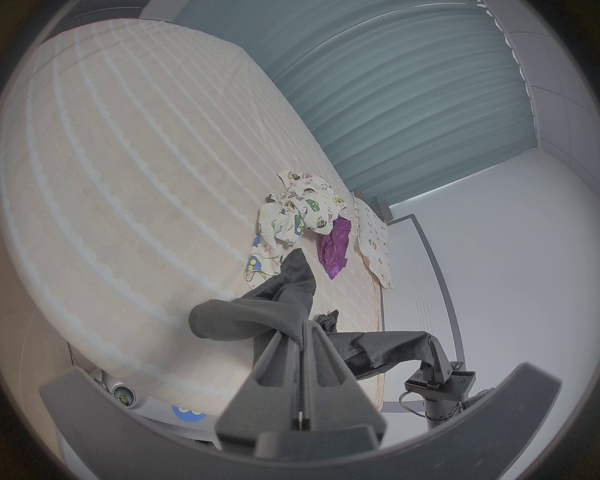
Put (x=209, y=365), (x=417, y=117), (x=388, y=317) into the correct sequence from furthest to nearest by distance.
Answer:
(x=417, y=117), (x=388, y=317), (x=209, y=365)

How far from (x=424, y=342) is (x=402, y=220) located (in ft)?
4.81

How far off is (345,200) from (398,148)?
2.825ft

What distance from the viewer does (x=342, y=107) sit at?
44.82 inches

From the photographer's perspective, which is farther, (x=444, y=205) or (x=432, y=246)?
(x=444, y=205)

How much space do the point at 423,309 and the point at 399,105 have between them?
1.58m

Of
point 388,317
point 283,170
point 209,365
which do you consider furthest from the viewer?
point 388,317

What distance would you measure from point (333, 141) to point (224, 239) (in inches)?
59.34

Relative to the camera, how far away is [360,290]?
2.493 feet

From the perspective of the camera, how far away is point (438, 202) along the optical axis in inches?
48.96

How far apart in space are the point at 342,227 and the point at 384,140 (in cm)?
129.9

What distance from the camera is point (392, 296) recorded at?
955 millimetres

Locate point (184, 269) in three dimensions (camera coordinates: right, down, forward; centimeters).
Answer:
(-17.3, 4.5, 21.1)

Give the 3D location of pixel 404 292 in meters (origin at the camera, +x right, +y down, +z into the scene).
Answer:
(0.694, 0.343, 0.923)

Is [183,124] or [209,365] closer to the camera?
[209,365]

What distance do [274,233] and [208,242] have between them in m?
0.14

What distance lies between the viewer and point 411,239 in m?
1.17

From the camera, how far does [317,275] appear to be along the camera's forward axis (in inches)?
19.56

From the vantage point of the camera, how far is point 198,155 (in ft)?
0.92

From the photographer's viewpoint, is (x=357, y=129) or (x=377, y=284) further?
(x=357, y=129)

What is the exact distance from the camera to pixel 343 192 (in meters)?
1.14

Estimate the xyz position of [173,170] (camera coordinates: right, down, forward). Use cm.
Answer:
(-22.6, -12.4, 23.2)

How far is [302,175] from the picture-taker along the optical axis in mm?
538
